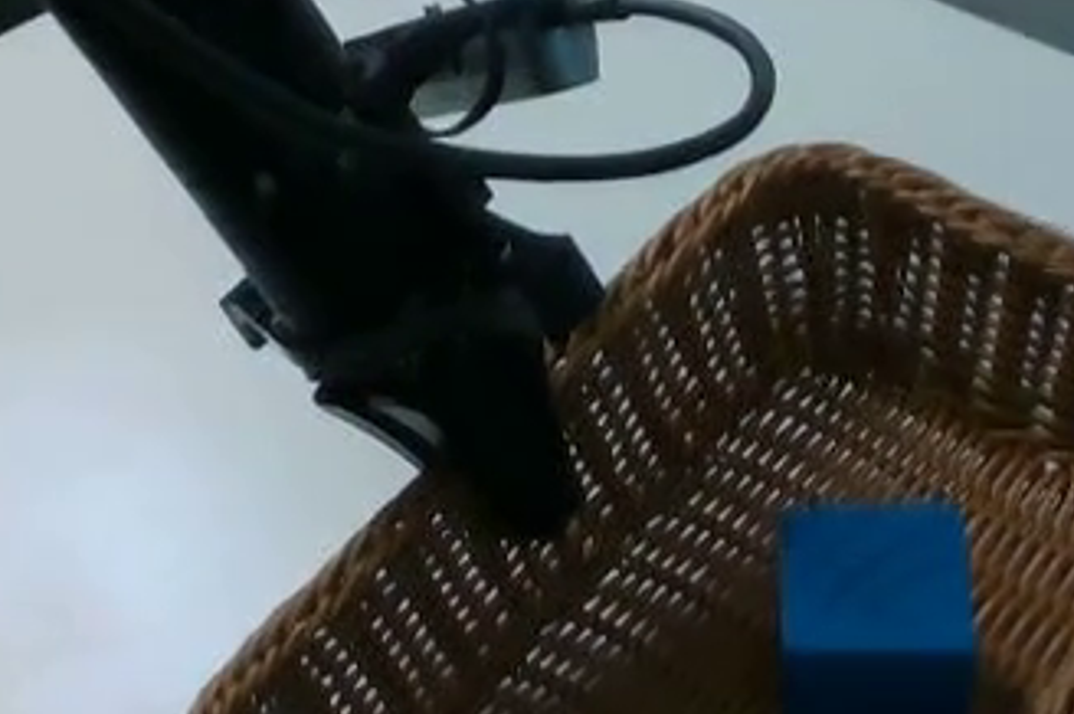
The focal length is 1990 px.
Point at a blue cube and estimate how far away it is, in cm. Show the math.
Pixel: (875, 578)
Edges: (780, 630), (974, 630)
Span in pixels = 974 - 780 = 194 px
Physical span ~ 5.0 cm
Depth = focal length * physical span / span in pixels = 1990 * 5.0 / 194 = 51.3 cm
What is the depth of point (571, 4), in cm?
50.2
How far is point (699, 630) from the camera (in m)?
0.61
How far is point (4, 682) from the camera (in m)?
0.63
